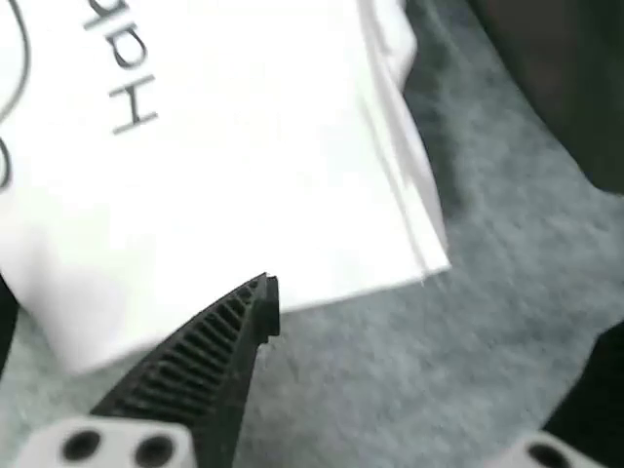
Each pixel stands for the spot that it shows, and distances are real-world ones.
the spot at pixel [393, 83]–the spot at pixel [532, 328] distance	108 mm
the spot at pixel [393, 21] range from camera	133 mm
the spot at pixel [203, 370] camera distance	92 mm
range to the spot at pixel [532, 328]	171 mm
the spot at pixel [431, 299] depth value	174 mm
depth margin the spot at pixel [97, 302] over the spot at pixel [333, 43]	53 mm
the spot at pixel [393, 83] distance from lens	138 mm
